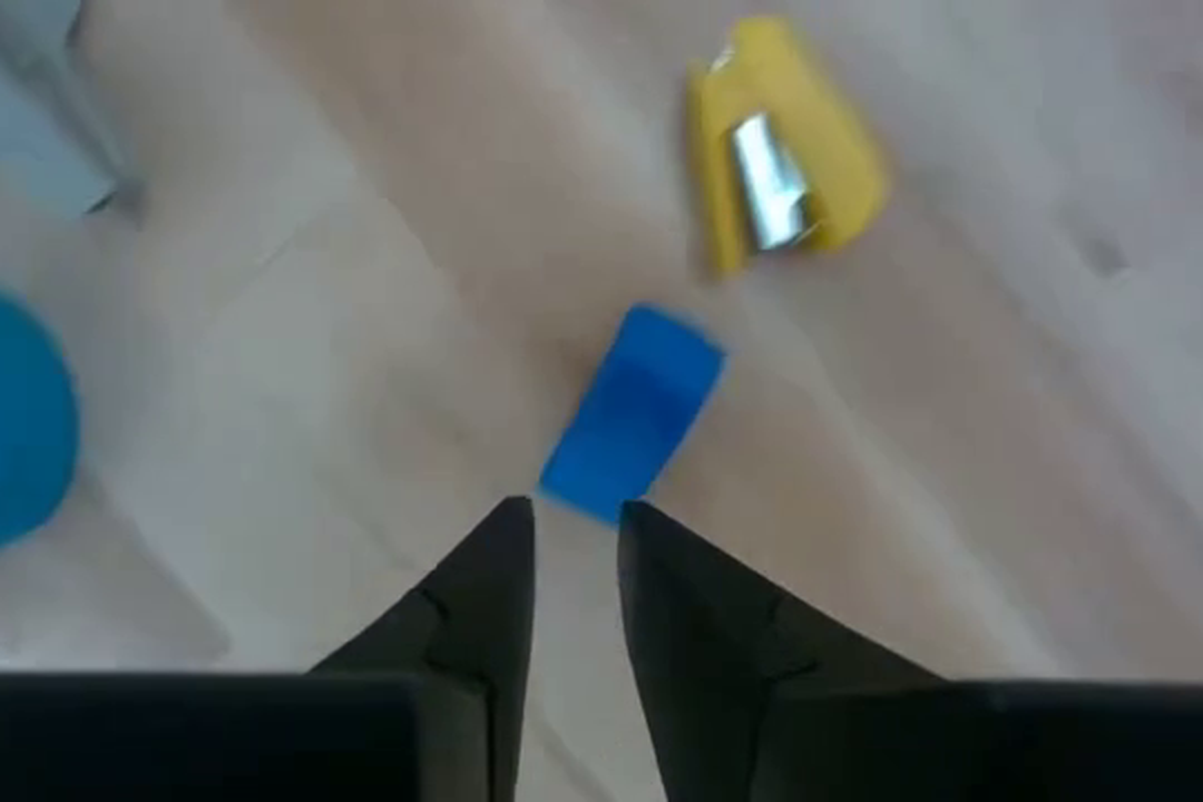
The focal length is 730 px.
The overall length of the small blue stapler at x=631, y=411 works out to 1.5 inches.
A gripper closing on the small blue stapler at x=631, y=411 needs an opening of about 0.7 inches.
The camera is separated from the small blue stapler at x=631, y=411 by 4.9 inches.
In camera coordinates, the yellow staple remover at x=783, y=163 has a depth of 4.7 inches.
